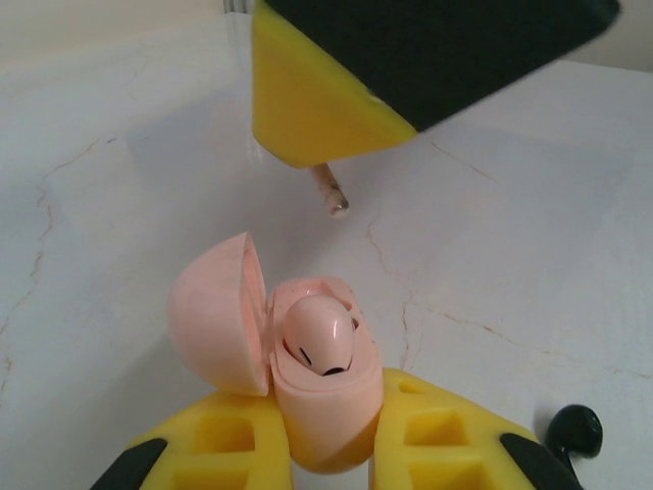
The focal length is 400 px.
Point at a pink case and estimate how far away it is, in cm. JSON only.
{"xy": [228, 334], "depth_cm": 6.3}
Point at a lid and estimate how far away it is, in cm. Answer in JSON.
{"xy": [216, 308], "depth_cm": 6.5}
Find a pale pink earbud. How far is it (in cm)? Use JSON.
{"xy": [318, 326], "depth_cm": 7.0}
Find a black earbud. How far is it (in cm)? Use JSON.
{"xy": [574, 433], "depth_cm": 12.5}
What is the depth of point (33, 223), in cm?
21.8
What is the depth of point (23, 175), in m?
0.256
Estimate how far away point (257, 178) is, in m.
0.257
